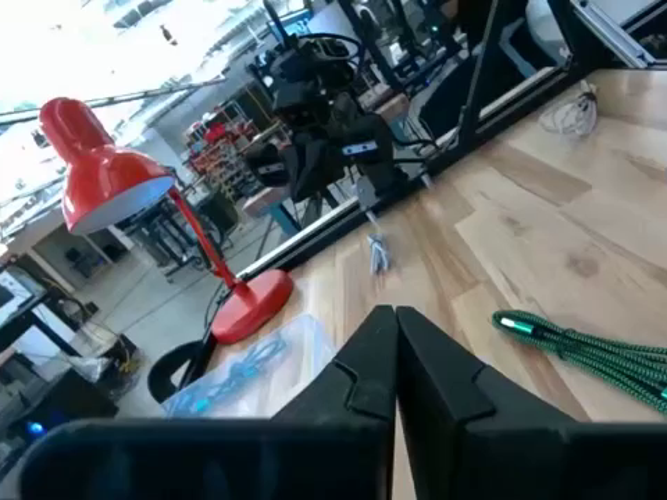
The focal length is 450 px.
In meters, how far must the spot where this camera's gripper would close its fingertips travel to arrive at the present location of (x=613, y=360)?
0.215

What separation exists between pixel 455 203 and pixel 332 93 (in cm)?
22.7

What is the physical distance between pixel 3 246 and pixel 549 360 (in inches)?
228.79

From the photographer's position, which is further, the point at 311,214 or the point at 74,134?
the point at 311,214

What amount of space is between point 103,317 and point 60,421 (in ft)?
6.262

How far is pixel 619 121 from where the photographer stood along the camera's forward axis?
19.63 inches

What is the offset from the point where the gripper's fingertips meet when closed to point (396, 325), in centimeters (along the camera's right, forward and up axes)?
(-0.4, -1.8, 0.5)

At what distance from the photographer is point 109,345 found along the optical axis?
4.766 meters

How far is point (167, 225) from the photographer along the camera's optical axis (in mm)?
6318

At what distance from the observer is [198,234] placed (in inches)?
29.67

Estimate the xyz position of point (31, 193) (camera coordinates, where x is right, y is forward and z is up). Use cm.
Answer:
(-324.5, 502.4, 60.5)

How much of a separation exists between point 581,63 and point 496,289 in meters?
0.491

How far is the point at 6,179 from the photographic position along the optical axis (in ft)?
16.083

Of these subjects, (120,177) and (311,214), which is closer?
(120,177)

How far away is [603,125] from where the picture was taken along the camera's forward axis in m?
0.517

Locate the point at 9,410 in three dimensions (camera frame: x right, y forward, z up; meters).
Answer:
(-2.484, 3.573, -1.234)

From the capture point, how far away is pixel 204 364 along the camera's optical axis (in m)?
0.688

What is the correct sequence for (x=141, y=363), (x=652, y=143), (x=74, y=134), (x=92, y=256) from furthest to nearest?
1. (x=92, y=256)
2. (x=141, y=363)
3. (x=74, y=134)
4. (x=652, y=143)

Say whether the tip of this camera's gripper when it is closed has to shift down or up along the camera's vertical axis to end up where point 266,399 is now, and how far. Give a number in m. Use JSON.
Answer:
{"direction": "down", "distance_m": 0.143}

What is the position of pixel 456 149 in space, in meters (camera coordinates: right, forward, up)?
(0.203, 0.731, 0.166)

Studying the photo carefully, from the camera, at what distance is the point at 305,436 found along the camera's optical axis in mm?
35

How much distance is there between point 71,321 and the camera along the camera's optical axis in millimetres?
4787

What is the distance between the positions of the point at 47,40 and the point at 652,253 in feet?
18.814

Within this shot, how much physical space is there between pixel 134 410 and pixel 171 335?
1.122 metres

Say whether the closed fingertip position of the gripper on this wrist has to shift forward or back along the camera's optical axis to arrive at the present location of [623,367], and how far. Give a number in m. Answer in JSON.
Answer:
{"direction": "forward", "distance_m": 0.139}

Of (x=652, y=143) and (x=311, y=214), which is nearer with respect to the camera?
(x=652, y=143)

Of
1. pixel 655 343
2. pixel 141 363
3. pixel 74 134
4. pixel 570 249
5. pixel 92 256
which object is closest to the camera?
pixel 655 343
